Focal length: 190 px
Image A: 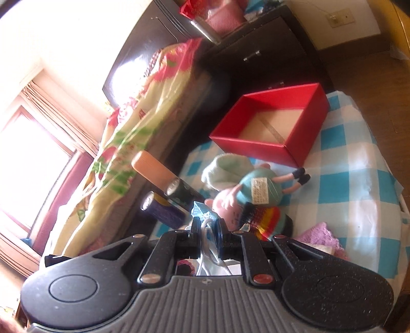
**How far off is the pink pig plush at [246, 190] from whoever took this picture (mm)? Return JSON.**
{"result_mm": 295}

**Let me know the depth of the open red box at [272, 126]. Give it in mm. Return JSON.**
{"result_mm": 459}

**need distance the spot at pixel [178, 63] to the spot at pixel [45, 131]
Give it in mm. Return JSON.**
{"result_mm": 2590}

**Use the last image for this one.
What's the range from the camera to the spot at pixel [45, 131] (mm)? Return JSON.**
{"result_mm": 2063}

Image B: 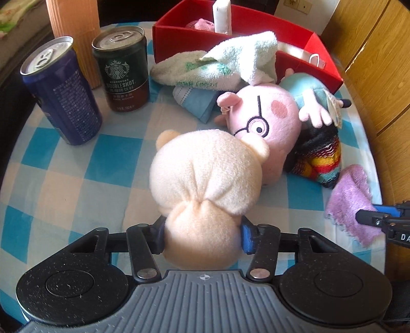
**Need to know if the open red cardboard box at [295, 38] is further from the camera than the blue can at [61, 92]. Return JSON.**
{"result": true}

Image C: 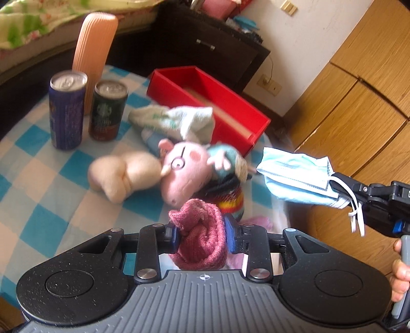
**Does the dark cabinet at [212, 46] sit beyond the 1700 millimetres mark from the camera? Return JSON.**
{"result": false}

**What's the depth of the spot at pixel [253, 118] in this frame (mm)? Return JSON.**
{"result_mm": 495}

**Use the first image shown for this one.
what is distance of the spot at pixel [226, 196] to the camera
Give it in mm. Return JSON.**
{"result_mm": 327}

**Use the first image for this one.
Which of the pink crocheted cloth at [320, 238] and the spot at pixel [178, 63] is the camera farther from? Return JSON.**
{"result": "spot at pixel [178, 63]"}

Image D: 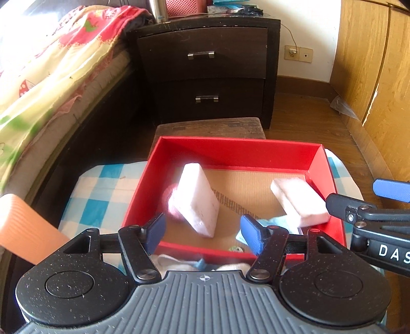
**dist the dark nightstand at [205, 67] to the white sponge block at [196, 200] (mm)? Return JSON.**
{"result_mm": 545}

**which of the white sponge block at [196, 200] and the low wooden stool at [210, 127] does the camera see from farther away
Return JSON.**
{"result": "low wooden stool"}

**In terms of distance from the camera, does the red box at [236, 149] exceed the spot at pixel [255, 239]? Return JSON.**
{"result": true}

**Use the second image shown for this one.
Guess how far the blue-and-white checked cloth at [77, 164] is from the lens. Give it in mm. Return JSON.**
{"result_mm": 170}

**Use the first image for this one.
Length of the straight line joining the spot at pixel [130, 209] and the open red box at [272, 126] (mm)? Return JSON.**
{"result_mm": 505}

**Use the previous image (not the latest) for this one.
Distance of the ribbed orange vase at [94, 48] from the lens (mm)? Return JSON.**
{"result_mm": 202}

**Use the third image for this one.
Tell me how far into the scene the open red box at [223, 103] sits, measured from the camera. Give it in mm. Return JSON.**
{"result_mm": 517}

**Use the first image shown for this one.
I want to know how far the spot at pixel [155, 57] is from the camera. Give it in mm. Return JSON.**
{"result_mm": 1064}

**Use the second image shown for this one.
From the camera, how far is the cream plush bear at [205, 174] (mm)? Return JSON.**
{"result_mm": 107}

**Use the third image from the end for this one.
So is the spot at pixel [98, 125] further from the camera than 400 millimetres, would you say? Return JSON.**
{"result": false}

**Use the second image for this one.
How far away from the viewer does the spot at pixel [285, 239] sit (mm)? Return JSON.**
{"result_mm": 87}

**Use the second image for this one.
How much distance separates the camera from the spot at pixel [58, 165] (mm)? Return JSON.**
{"result_mm": 165}

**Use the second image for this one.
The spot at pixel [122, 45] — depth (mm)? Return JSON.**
{"result_mm": 128}

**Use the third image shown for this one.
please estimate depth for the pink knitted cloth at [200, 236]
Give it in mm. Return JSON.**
{"result_mm": 115}

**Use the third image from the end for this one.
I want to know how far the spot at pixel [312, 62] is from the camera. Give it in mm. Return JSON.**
{"result_mm": 234}

